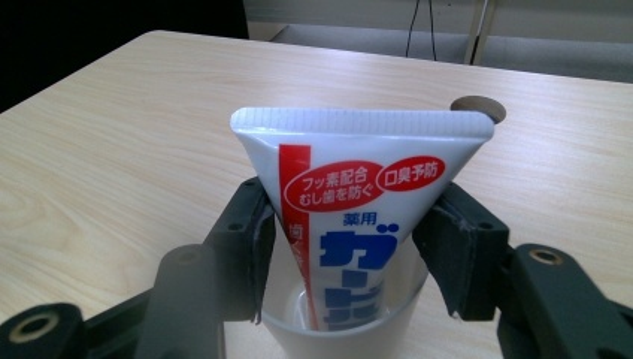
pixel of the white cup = <336, 337>
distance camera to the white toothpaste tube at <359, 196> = 0.074 m
